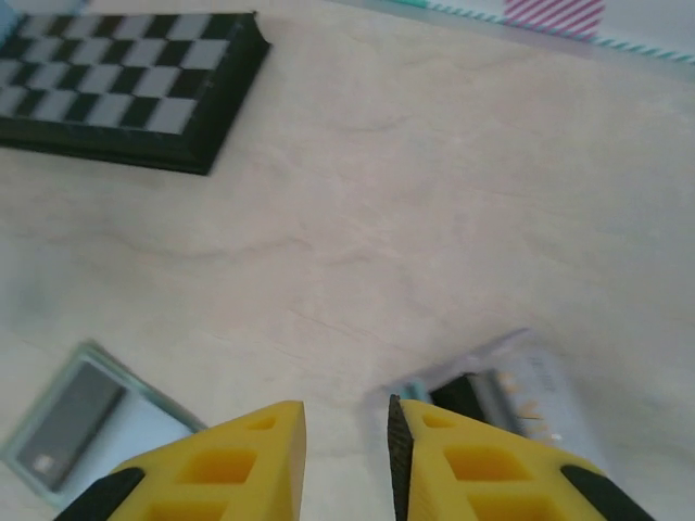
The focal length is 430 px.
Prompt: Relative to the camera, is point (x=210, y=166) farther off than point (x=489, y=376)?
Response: yes

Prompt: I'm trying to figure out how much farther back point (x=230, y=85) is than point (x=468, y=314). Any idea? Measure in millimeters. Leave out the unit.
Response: 124

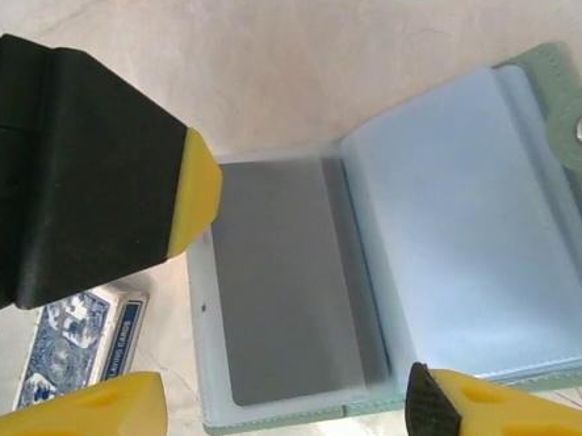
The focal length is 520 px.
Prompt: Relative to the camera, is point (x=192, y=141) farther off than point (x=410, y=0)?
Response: no

